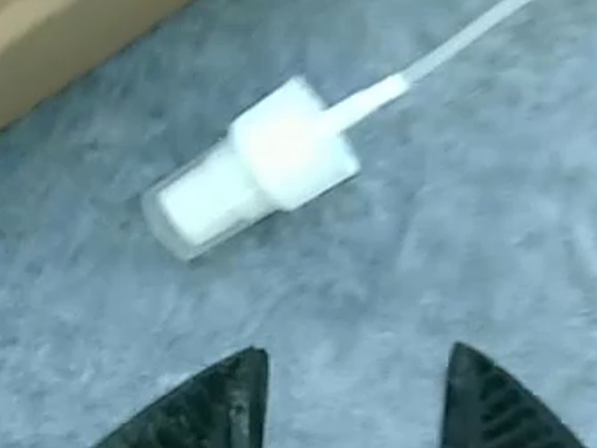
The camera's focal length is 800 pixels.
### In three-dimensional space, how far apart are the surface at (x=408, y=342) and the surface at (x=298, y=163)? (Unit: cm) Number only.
4.7

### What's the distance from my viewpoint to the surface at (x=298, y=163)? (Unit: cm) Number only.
15.9

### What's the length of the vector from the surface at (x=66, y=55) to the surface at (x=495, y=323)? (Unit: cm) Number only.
10.5

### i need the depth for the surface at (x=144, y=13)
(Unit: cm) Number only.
16.6

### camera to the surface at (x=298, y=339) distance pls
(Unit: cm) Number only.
17.8

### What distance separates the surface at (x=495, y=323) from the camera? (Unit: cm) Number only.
17.0

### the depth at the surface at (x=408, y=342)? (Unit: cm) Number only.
17.4

